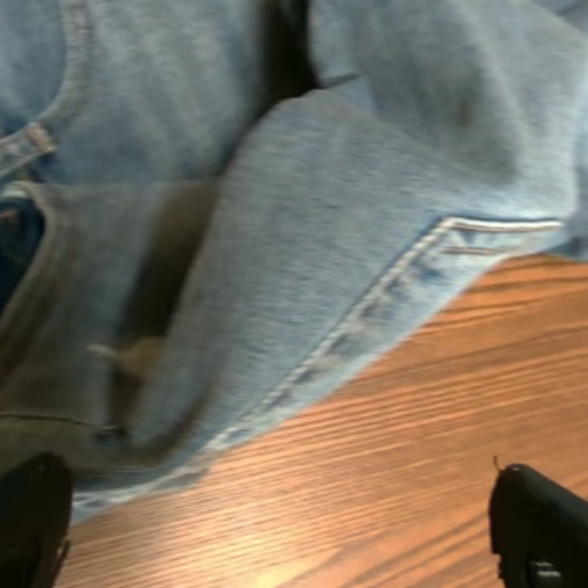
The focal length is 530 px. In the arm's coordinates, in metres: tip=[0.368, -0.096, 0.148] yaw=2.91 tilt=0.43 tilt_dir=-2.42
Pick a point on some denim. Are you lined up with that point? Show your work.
Denim: at (268, 165)
Spot straight below the gripper: (259, 445)
Gap right in the image ≈ 0.003 m
Gap up in the image ≈ 0.058 m
Image right, in the arm's axes = (cos(yaw), sin(yaw)) = (cos(2.91), sin(2.91)) = (-0.973, 0.230)
Image up, in the arm's axes = (-sin(yaw), cos(yaw)) = (-0.230, -0.973)
Move = gap right * image right + gap up * image up = 0.003 * (-0.973, 0.230) + 0.058 * (-0.230, -0.973) = (-0.016, -0.056) m
Target = tip + move = (0.368, -0.096) + (-0.016, -0.056) = (0.352, -0.152) m
Length of the move = sqrt((-0.016)^2 + (-0.056)^2) = 0.058 m
Lined up (within 0.02 m)? 0.058 >= 0.02, so no
